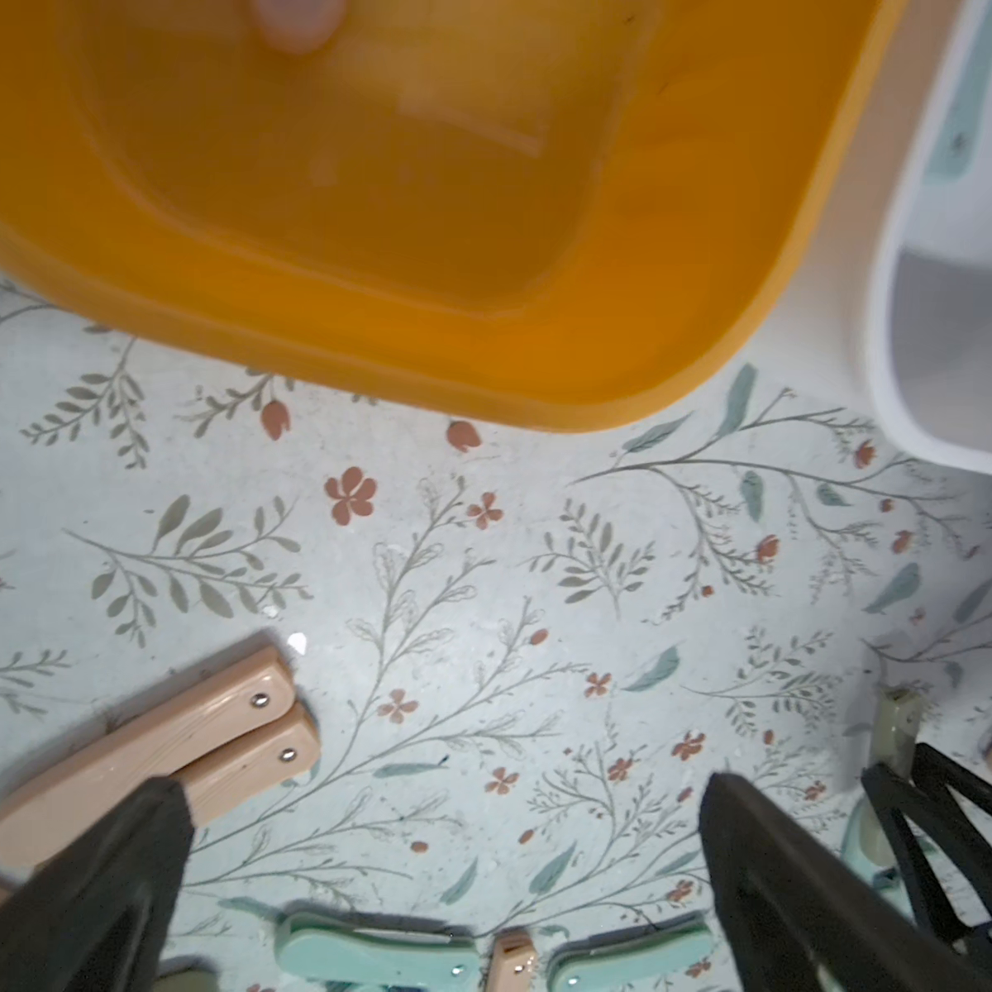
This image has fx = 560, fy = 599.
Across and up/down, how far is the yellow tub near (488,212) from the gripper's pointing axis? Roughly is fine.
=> 1 cm right / 8 cm up
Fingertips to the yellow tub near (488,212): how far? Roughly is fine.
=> 14 cm
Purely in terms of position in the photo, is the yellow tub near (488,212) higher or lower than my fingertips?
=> higher
